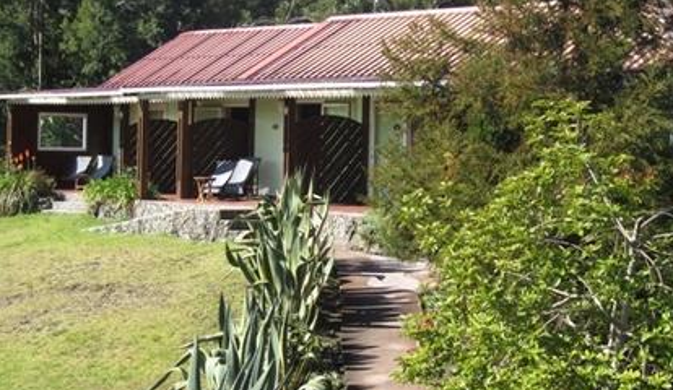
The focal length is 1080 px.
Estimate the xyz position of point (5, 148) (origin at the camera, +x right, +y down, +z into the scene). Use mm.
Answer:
(-9555, -1338, 31312)

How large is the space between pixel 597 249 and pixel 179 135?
17.4 metres

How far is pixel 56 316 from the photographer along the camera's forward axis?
13.6 m

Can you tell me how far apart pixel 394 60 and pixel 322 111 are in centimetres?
1248

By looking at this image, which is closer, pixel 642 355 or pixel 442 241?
pixel 642 355

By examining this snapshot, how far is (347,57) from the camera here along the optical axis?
21.7 meters

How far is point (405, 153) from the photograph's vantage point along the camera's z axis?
36.6 feet

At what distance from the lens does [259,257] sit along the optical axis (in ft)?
34.0

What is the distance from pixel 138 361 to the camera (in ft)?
36.9

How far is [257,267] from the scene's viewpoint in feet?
34.8

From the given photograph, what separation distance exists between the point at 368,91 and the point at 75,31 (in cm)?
1807

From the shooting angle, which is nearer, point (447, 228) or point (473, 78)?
point (447, 228)

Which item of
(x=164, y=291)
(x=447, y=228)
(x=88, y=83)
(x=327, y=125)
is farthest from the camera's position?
(x=88, y=83)

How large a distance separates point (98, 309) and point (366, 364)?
5.10 m

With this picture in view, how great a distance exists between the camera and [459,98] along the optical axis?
32.0ft

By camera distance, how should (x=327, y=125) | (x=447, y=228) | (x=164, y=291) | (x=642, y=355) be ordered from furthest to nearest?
(x=327, y=125)
(x=164, y=291)
(x=447, y=228)
(x=642, y=355)

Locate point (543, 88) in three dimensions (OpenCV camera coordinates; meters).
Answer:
(1.77, -0.91, 9.18)

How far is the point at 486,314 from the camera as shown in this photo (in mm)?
5923

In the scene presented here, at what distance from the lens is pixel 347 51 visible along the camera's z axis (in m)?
22.4

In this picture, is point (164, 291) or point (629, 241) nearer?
point (629, 241)

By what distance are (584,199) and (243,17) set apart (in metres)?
41.4

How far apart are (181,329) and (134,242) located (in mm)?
6632

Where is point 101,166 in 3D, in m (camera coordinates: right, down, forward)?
(-5.94, -0.72, 27.38)
